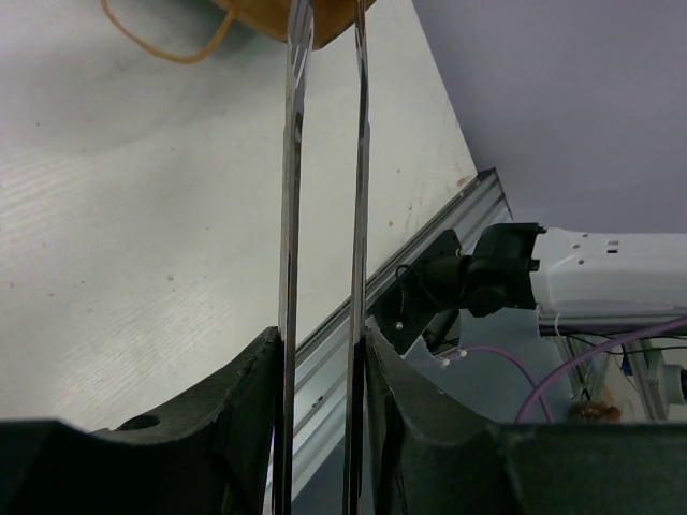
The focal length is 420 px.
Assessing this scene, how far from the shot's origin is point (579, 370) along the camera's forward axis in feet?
2.947

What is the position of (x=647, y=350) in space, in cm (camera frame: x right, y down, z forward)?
(88.8, 26.7, 123.5)

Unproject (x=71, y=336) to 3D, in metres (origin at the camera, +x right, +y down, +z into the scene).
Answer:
(-0.179, 0.048, 0.266)

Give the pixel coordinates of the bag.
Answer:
(258, 13)

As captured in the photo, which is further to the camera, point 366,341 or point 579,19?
point 579,19

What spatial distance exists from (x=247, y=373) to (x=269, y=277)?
28.7cm

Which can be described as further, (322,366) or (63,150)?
(322,366)

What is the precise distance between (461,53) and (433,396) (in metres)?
0.686

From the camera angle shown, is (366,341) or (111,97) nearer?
(366,341)

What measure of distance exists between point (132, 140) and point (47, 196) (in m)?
0.072

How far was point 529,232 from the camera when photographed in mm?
420

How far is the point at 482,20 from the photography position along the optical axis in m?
0.614

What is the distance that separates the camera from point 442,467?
4.4cm

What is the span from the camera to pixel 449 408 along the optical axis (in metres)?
0.077

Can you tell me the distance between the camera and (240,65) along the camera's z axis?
0.381 meters

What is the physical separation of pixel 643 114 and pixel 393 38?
354 mm

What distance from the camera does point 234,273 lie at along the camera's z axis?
0.354m

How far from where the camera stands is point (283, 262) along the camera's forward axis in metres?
0.381
